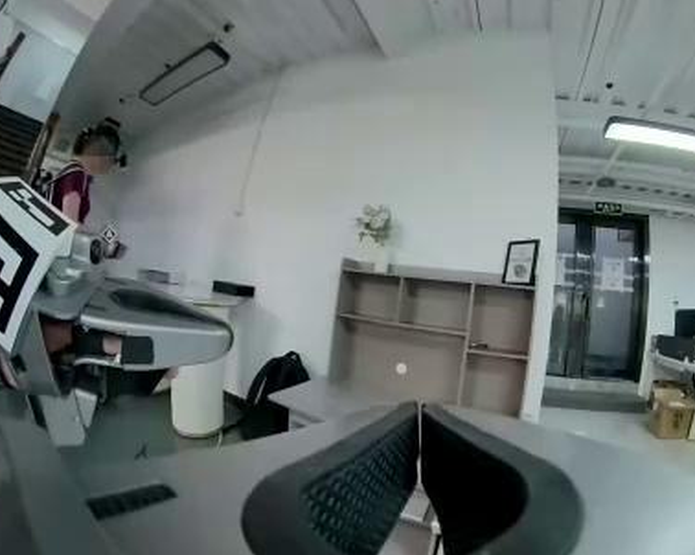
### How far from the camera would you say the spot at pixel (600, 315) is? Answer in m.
roughly 2.73m

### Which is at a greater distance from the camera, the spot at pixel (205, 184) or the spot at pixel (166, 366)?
the spot at pixel (205, 184)

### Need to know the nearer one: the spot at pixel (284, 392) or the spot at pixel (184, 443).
the spot at pixel (284, 392)

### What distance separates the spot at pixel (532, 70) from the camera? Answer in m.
roughly 1.07m

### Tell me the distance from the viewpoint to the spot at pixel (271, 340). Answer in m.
roughly 1.71m

